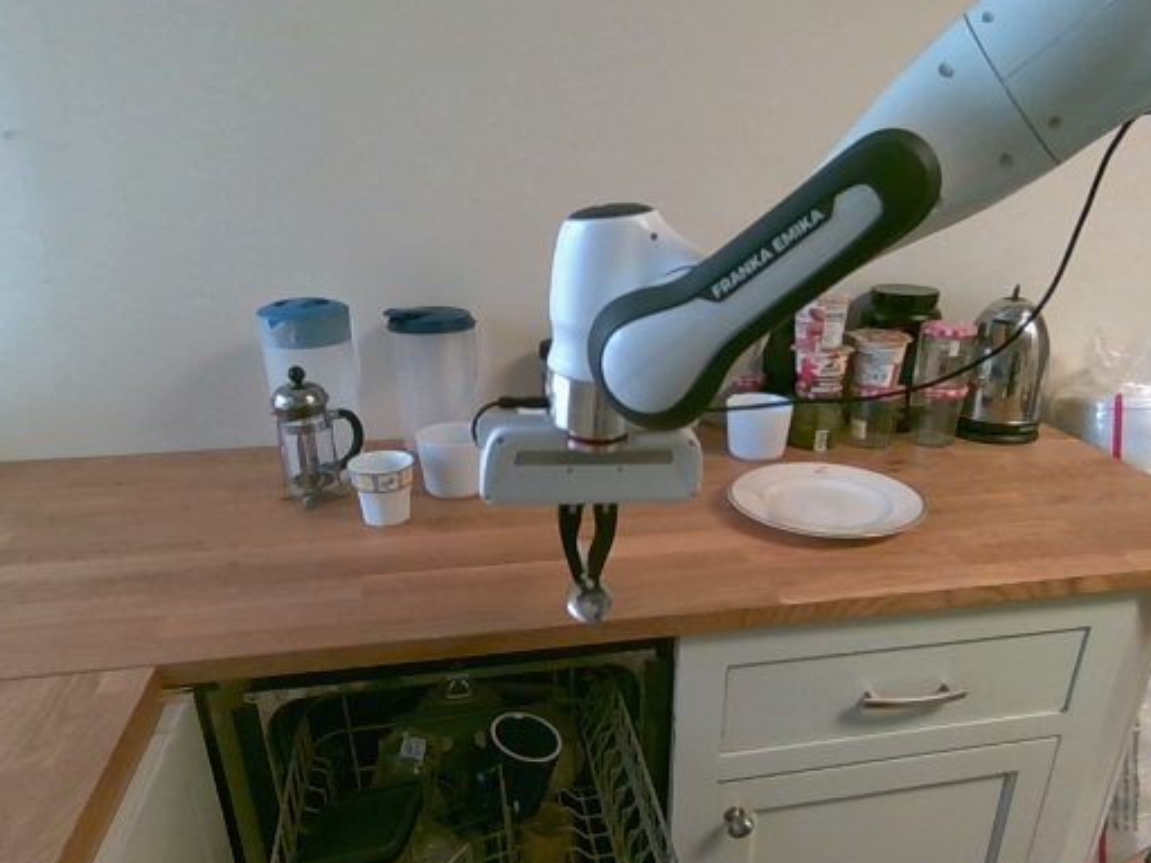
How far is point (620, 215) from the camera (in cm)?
68.9
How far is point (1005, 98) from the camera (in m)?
0.539
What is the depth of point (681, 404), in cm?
62.5
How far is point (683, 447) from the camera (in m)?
0.807
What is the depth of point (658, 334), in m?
0.605
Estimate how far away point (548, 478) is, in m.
0.807
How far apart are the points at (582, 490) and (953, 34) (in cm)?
44.2
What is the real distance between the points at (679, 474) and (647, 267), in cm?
19.9
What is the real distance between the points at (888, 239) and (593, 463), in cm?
33.2
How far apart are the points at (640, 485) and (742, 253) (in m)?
0.289
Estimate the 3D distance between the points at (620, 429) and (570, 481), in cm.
7.4
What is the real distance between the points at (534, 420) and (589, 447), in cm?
5.4
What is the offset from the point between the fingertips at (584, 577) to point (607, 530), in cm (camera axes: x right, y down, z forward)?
2.2, -4.6, -3.7
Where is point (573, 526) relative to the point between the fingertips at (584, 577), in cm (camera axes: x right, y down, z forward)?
-1.0, -5.0, -4.5
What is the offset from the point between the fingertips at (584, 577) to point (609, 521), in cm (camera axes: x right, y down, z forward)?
2.4, -5.5, -4.2
